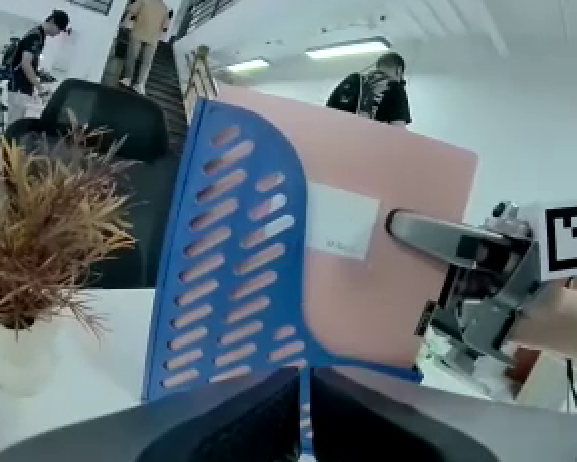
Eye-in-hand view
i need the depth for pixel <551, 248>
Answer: roughly 19.6 cm
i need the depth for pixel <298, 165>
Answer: roughly 24.3 cm
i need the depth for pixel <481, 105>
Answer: roughly 233.6 cm
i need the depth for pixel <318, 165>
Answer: roughly 25.4 cm
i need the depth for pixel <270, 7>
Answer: roughly 309.1 cm
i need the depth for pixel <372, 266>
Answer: roughly 26.0 cm
